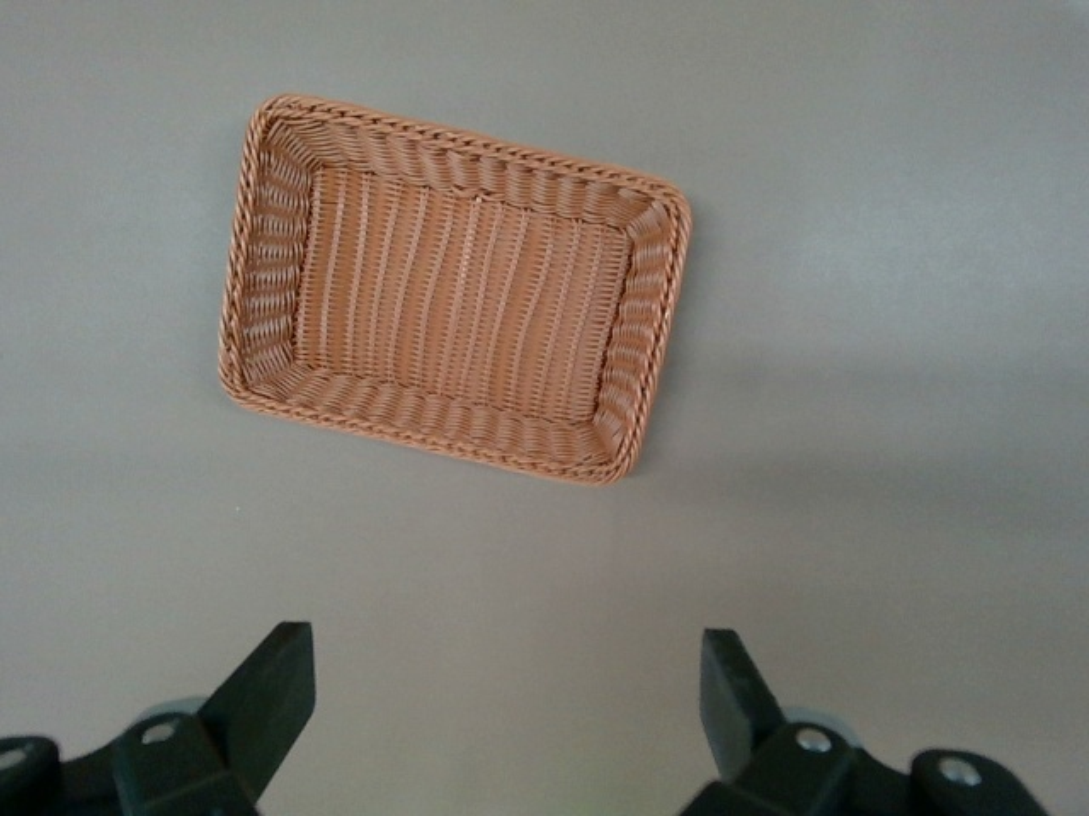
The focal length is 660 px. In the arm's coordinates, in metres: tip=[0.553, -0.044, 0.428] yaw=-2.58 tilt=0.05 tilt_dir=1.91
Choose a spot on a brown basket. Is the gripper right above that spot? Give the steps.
Brown basket: at (455, 284)
Where the gripper would land: (543, 421)
Offset right in the picture ~ -0.074 m
Offset up in the picture ~ 0.119 m
Picture right, in the arm's axes = (cos(yaw), sin(yaw)) = (cos(-2.58), sin(-2.58)) = (-0.846, -0.533)
Picture up, in the arm's axes = (-sin(yaw), cos(yaw)) = (0.533, -0.846)
Move = offset right * picture right + offset up * picture up = -0.074 * (-0.846, -0.533) + 0.119 * (0.533, -0.846) = (0.126, -0.061) m
Target = tip + move = (0.553, -0.044) + (0.126, -0.061) = (0.679, -0.105) m
Distance to move = sqrt(0.126**2 + (-0.061)**2) = 0.140 m
Lined up (within 0.02 m)? 0.140 >= 0.02, so no
